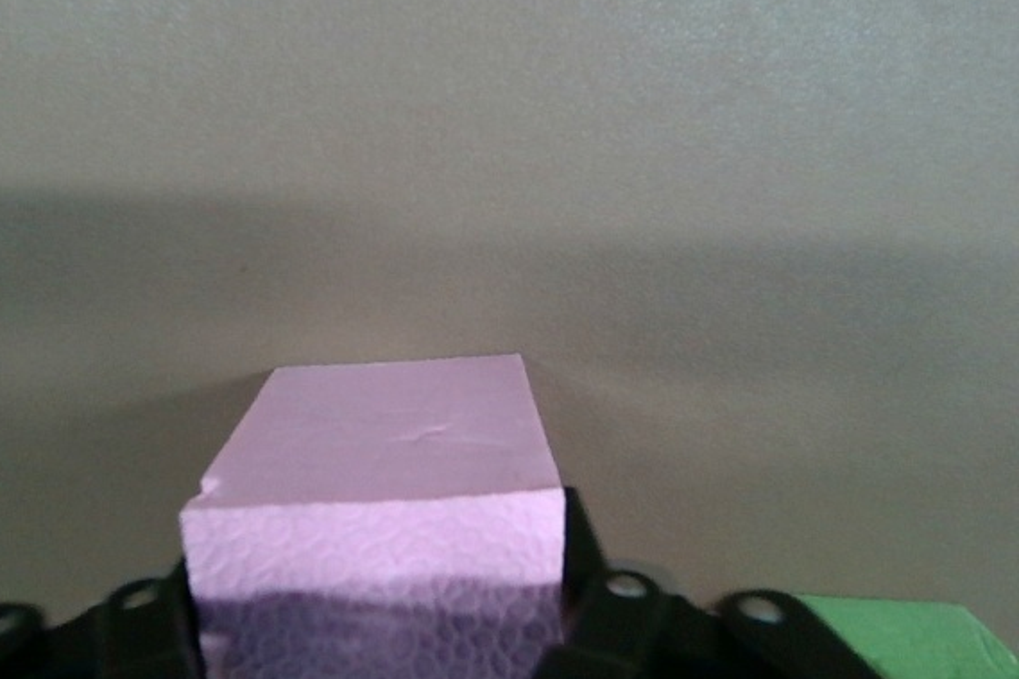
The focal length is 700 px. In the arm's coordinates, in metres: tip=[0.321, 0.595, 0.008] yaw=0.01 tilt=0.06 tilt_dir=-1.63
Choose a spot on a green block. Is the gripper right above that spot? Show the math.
Green block: pixel (903, 644)
Going straight down, the gripper lands at: (404, 513)
Offset right in the image ≈ 0.124 m
Offset up in the image ≈ -0.038 m
Image right, in the arm's axes = (cos(yaw), sin(yaw)) = (cos(0.01), sin(0.01)) = (1.000, 0.010)
Image up, in the arm's axes = (-sin(yaw), cos(yaw)) = (-0.010, 1.000)
Move = offset right · image right + offset up · image up = 0.124 · (1.000, 0.010) + (-0.038) · (-0.010, 1.000) = (0.124, -0.037) m
New position = tip + move = (0.321, 0.595) + (0.124, -0.037) = (0.445, 0.558) m
Length of the move = √(0.124² + (-0.037)²) = 0.129 m
Lined up (within 0.02 m)? 0.129 ≥ 0.02, so no
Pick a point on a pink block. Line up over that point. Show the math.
Pink block: pixel (384, 482)
Going straight down, the gripper lands at: (404, 513)
Offset right in the image ≈ -0.001 m
Offset up in the image ≈ 0.032 m
Image right, in the arm's axes = (cos(yaw), sin(yaw)) = (cos(0.01), sin(0.01)) = (1.000, 0.010)
Image up, in the arm's axes = (-sin(yaw), cos(yaw)) = (-0.010, 1.000)
Move = offset right · image right + offset up · image up = -0.001 · (1.000, 0.010) + 0.032 · (-0.010, 1.000) = (-0.001, 0.032) m
New position = tip + move = (0.321, 0.595) + (-0.001, 0.032) = (0.320, 0.627) m
Length of the move = √((-0.001)² + 0.032²) = 0.032 m
Lined up already (within 0.02 m)? 0.032 ≥ 0.02, so no
